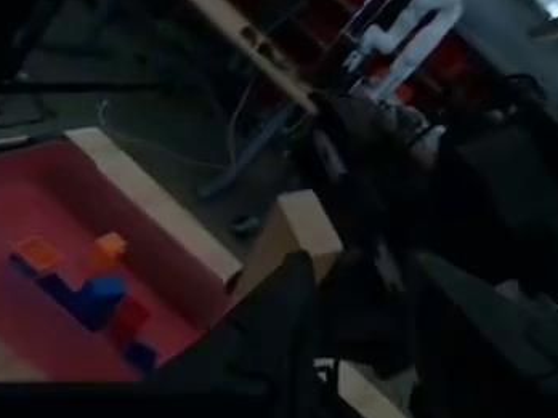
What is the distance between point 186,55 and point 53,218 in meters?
3.65

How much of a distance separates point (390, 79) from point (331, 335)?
91.12 inches

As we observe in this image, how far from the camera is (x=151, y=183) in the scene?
0.77 metres

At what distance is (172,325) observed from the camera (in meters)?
0.56

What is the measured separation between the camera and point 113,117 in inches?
111.31

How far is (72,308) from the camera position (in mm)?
465

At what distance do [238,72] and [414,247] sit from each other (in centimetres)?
360.7

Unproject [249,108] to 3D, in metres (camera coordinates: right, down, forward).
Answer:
(-0.194, -0.681, 3.494)

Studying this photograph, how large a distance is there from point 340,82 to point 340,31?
1331mm

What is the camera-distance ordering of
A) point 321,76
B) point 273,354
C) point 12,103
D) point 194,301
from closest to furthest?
1. point 273,354
2. point 194,301
3. point 12,103
4. point 321,76

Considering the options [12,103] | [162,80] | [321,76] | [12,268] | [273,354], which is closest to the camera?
[273,354]

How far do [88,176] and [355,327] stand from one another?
0.43 m

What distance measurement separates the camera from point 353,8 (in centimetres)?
367.4

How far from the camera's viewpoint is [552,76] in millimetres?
3732

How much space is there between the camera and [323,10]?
12.312 ft

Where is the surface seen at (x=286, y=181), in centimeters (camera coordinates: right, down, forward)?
(5.7, -19.2, 363.3)

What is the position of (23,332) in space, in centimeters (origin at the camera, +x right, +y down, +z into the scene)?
(-19.8, 9.5, 42.0)

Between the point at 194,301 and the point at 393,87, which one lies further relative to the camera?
the point at 393,87

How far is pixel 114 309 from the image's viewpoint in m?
0.48

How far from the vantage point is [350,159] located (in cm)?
27.3

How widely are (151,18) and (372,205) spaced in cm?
426.8

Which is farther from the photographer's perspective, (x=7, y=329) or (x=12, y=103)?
(x=12, y=103)

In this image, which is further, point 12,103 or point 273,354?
point 12,103
